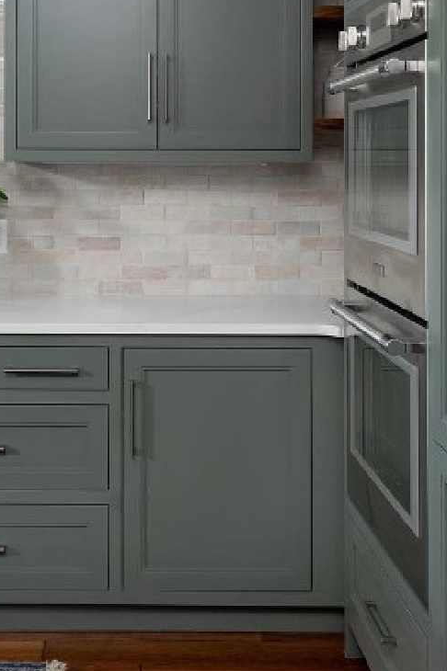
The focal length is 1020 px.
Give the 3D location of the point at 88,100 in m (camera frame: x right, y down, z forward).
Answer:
(-0.44, -0.76, 3.25)

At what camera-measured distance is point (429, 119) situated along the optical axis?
206 cm

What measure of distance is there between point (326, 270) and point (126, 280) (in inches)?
28.2

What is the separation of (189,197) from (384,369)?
4.34 feet

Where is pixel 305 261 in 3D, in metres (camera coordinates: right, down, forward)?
(0.29, -0.27, 3.65)

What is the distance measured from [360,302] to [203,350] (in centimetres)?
50

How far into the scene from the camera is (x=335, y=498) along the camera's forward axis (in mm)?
3132

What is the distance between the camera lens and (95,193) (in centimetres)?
359

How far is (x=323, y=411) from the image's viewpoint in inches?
122

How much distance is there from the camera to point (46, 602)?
10.3 ft

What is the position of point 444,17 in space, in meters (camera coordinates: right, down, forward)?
(0.43, -0.62, 1.96)

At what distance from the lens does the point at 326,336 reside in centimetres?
306

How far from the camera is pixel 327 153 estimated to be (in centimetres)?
358

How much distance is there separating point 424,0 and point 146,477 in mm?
1652

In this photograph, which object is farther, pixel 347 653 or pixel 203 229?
pixel 203 229

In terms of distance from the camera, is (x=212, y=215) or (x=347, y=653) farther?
(x=212, y=215)

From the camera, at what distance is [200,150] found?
10.8 ft

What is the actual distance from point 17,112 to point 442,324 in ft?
5.79

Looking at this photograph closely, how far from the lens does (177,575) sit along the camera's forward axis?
3159mm

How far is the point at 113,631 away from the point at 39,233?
4.45ft
